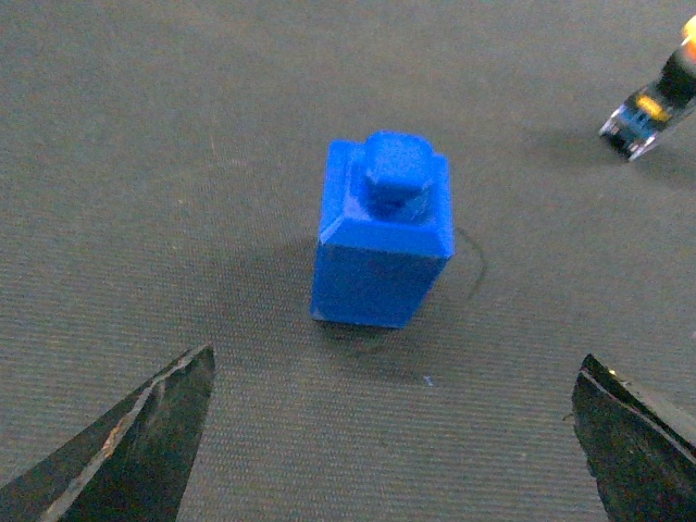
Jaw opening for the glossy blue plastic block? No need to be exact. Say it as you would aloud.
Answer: Five centimetres.
